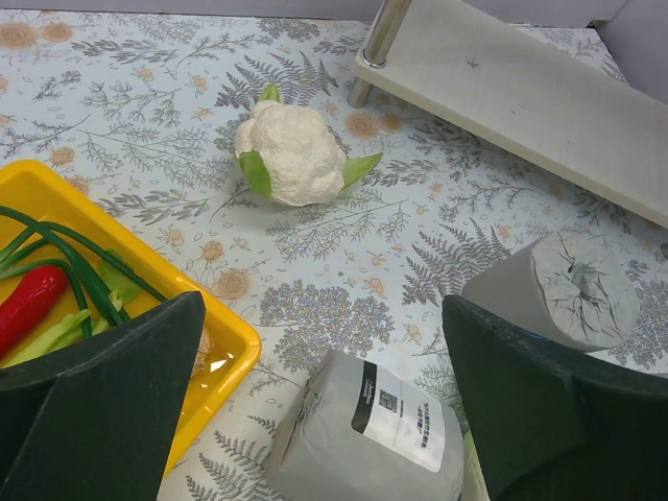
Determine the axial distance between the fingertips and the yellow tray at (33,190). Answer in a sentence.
Only counting the approach direction, the yellow tray at (33,190) is forward of the fingertip plane by 16 centimetres.
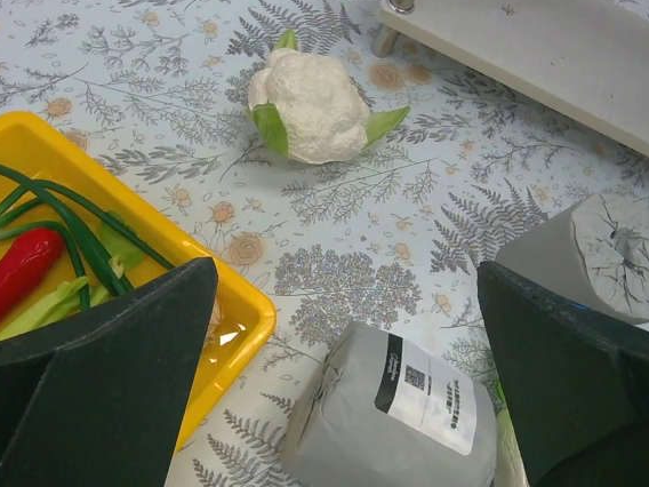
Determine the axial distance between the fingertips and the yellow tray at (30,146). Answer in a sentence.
Only counting the approach direction, the yellow tray at (30,146) is forward of the fingertip plane by 16 centimetres.
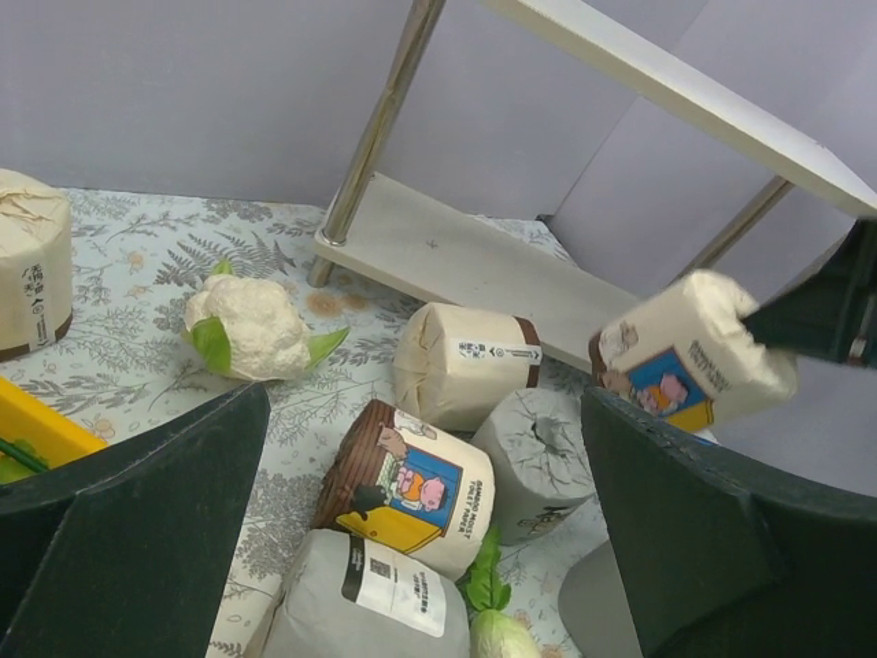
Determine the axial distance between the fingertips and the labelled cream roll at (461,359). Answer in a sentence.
Only counting the approach direction, the labelled cream roll at (461,359) is forward of the fingertip plane by 21 centimetres.
